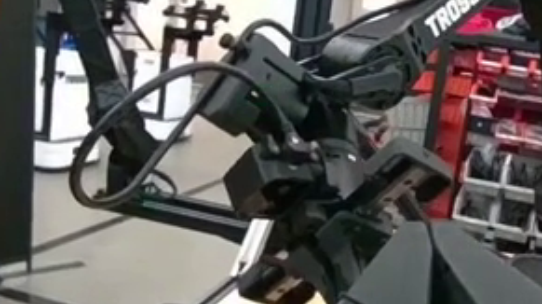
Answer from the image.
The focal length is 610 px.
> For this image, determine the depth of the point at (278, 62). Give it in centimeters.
46.2 cm.
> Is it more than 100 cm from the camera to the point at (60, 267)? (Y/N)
Y.
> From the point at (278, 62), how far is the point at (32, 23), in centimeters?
213.0 cm.
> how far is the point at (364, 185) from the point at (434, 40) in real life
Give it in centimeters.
17.0 cm.
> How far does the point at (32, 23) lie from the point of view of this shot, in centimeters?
236.4 cm.
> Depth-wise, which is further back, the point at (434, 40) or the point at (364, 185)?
The point at (434, 40).
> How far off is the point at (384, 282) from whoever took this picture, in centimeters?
7.7 cm.
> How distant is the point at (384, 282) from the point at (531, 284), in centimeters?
1.9 cm.
